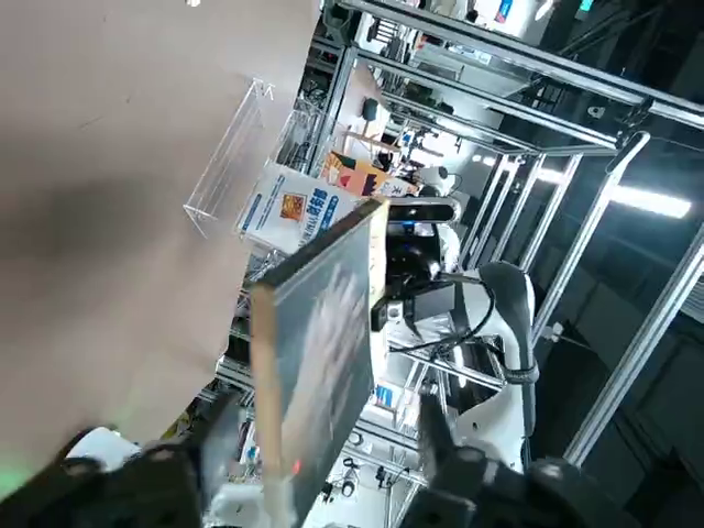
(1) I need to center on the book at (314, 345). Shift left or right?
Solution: left
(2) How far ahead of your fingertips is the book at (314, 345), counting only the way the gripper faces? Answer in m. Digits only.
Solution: 0.094
